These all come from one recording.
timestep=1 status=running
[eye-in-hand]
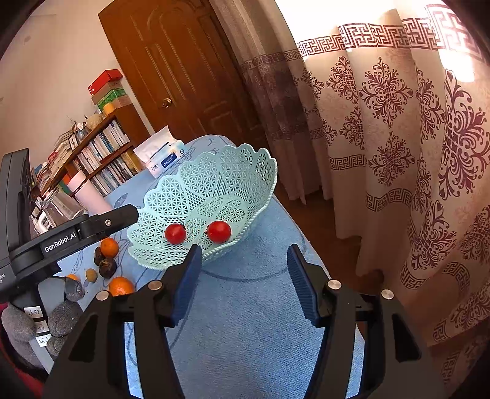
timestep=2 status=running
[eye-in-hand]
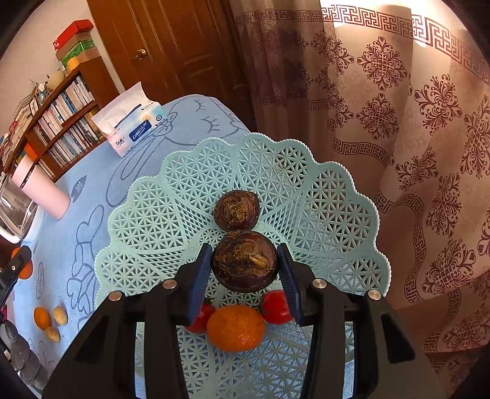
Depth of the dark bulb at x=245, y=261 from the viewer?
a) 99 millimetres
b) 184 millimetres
a)
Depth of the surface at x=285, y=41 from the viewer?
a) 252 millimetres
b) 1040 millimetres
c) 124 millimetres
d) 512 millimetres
d)
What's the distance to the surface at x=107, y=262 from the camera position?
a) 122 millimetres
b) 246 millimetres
a)
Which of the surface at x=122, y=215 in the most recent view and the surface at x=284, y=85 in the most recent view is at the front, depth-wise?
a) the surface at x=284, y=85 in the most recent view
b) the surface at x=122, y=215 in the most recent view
b)
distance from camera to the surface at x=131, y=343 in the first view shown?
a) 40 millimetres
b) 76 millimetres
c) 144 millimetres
c)
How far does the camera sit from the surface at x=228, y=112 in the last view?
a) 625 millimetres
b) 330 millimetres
b)
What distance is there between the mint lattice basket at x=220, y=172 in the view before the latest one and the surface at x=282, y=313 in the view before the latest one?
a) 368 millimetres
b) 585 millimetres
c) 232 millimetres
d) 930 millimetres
c)
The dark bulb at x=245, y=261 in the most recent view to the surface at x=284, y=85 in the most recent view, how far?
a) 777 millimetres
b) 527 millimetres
a)
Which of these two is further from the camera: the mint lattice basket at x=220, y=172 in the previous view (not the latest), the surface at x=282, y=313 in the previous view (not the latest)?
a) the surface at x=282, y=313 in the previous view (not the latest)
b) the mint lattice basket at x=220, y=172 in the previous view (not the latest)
b)
